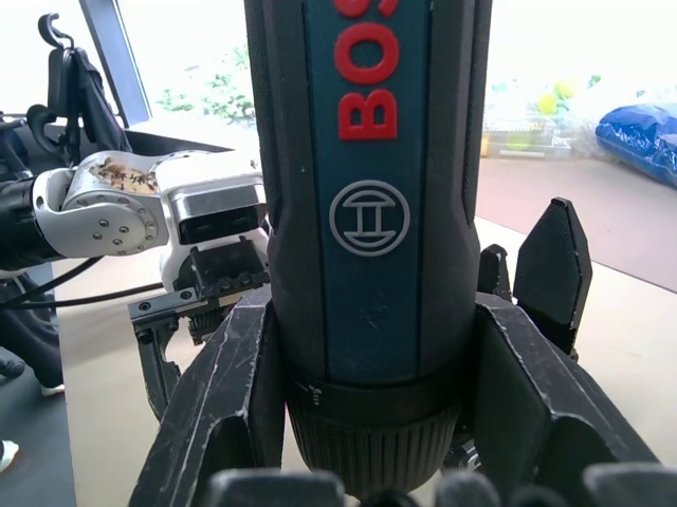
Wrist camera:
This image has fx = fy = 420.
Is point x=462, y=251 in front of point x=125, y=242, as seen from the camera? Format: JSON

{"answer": true}

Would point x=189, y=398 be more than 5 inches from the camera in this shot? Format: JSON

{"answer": false}

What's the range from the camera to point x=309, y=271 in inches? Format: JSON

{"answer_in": 2.6}

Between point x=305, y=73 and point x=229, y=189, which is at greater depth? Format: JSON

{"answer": "point x=229, y=189"}

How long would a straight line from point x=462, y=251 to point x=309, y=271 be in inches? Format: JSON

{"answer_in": 1.0}

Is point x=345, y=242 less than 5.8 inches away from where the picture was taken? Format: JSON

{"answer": true}

